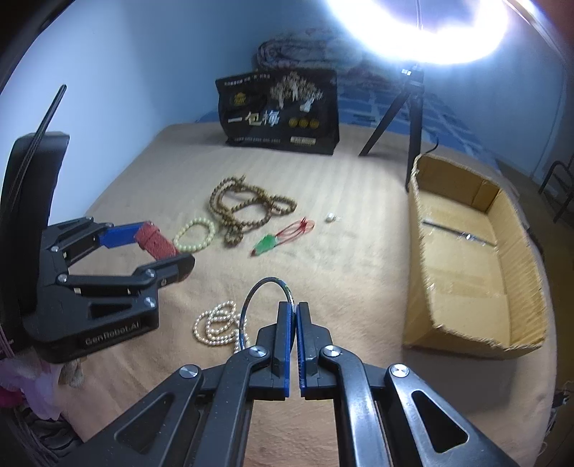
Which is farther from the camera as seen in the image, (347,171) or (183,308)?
(347,171)

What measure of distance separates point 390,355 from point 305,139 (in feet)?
1.194

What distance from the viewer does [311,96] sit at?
1.039ft

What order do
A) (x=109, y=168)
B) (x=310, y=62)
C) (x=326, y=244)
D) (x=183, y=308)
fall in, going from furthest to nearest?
1. (x=310, y=62)
2. (x=109, y=168)
3. (x=326, y=244)
4. (x=183, y=308)

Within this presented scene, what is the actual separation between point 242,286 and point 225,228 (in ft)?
0.308

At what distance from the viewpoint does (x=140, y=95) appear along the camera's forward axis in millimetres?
403

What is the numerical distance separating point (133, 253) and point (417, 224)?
37.0 cm

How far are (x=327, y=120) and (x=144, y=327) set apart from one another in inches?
15.23

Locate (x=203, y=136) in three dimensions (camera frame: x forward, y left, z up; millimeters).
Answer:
(481, 217, 288)

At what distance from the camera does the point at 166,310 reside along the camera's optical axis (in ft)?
0.712

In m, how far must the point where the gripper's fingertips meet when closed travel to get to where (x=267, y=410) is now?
0.108

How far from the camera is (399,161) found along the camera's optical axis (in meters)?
0.361

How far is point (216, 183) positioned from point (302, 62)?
0.899 metres

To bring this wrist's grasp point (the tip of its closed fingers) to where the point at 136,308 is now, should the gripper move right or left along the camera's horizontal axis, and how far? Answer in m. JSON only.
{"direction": "left", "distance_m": 0.082}

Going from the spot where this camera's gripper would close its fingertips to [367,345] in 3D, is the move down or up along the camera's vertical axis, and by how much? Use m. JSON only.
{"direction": "down", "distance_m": 0.052}

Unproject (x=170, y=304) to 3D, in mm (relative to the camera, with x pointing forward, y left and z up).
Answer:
(221, 136, -63)

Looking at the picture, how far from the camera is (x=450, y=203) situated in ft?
0.906

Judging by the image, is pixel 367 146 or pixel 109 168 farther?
pixel 109 168

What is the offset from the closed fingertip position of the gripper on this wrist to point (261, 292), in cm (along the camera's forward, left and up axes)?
(9.5, 2.9, -0.8)

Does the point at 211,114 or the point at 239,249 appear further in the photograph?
the point at 211,114

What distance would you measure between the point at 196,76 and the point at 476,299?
0.956m

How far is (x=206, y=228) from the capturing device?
0.947 ft

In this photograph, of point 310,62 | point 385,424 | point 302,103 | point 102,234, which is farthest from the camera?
point 310,62

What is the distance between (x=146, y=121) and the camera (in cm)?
46.9

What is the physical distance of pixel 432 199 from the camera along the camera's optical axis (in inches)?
11.14

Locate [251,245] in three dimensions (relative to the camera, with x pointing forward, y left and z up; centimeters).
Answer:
(26.3, 4.5, 0.5)

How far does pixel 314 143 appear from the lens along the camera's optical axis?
369mm
